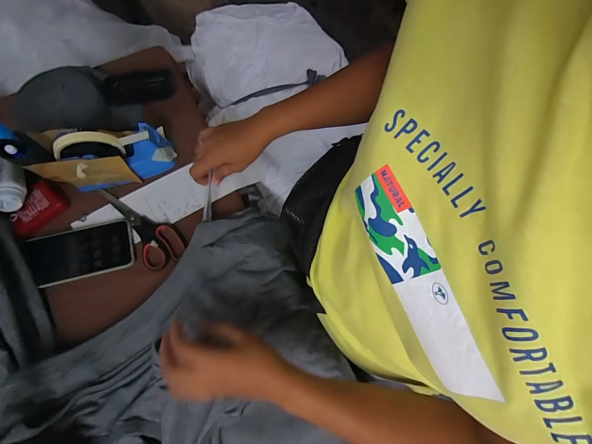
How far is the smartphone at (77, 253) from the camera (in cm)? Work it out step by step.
Opposite edges: (28, 265), (133, 242)
Actual size across the view ≈ 16.7 cm
Size in pixels = √((133 - 28)² + (265 - 242)²) = 107 px
Focal length ≈ 290 px
Distance from the camera = focal length · actual size / size in pixels = 290 · 16.7 / 107 = 45.3 cm
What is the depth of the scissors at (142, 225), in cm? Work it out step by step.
Opposite edges: (104, 189), (156, 270)
Actual size across the view ≈ 15.6 cm
Size in pixels = √((156 - 104)² + (270 - 189)²) = 96 px
Distance from the camera = focal length · actual size / size in pixels = 290 · 15.6 / 96 = 47.1 cm
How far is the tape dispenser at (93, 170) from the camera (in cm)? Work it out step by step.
Opposite edges: (27, 168), (175, 150)
Actual size across the view ≈ 22.8 cm
Size in pixels = √((175 - 27)² + (168 - 150)²) = 149 px
Distance from the camera = focal length · actual size / size in pixels = 290 · 22.8 / 149 = 44.4 cm
